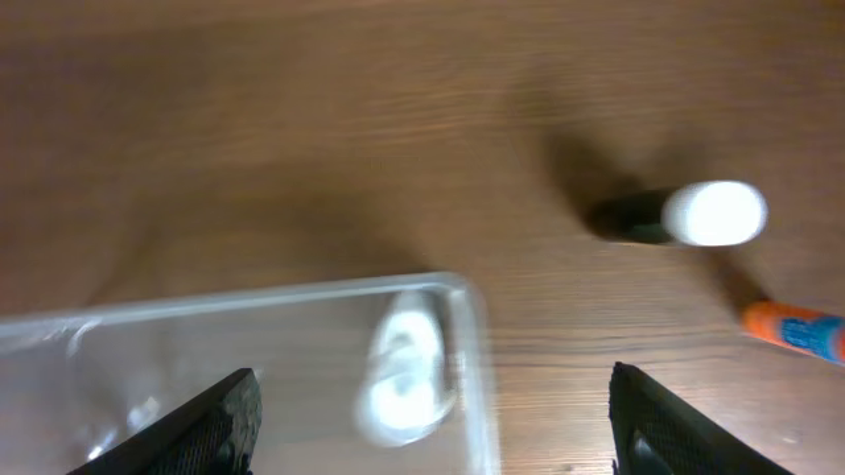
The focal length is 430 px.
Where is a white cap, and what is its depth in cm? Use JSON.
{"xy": [714, 210], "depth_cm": 19.3}
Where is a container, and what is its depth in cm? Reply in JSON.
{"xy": [103, 367], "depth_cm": 32.2}
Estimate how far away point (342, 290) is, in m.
0.31
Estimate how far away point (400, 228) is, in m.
0.31
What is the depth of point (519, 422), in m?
0.31
